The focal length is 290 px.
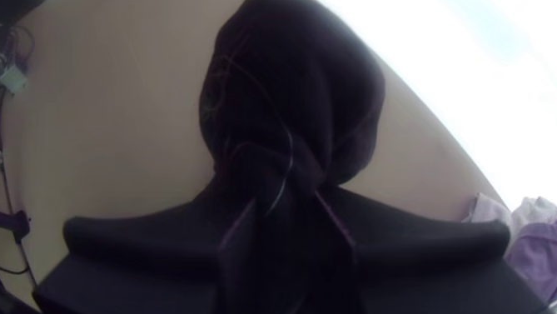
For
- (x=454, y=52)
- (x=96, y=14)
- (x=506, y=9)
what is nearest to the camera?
(x=506, y=9)

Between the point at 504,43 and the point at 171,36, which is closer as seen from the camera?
the point at 504,43

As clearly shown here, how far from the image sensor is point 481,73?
1.383ft

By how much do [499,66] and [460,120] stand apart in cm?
14.0

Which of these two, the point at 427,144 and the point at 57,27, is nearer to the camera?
the point at 427,144

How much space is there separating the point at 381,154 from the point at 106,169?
434 mm

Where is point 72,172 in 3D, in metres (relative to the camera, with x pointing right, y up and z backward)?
(-0.346, -0.042, -0.391)

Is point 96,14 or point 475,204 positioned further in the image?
point 96,14

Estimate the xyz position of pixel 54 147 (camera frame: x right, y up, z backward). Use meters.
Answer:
(-0.405, -0.002, -0.402)

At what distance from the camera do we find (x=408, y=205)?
15.71 inches

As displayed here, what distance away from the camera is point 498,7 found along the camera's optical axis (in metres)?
0.316

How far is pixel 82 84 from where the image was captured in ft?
1.456

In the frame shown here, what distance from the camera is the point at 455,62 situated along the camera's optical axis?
459 millimetres

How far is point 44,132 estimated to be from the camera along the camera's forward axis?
0.409 meters

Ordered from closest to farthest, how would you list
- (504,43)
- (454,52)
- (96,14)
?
1. (504,43)
2. (454,52)
3. (96,14)

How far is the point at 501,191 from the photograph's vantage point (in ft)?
1.354

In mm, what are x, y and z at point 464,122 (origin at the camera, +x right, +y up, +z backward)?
(370, 54, -480)

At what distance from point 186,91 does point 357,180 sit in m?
0.304

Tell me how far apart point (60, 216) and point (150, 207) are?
0.178 m

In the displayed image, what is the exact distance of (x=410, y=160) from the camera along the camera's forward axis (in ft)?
1.384

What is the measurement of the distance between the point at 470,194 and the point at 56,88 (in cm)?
79.9

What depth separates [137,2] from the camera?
513 millimetres

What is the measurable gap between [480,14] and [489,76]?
11.9 cm
